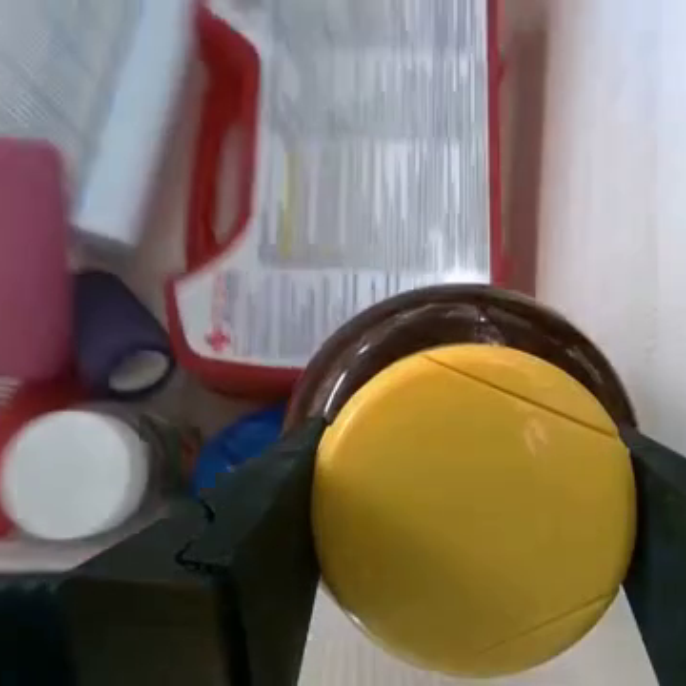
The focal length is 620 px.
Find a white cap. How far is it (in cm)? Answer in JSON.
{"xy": [73, 469], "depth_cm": 25.3}
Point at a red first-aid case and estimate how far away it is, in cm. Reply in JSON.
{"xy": [220, 294], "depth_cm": 30.4}
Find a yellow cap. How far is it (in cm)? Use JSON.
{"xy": [475, 486], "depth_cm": 8.9}
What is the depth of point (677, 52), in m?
0.21
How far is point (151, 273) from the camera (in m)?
0.33
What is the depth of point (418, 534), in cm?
8.9
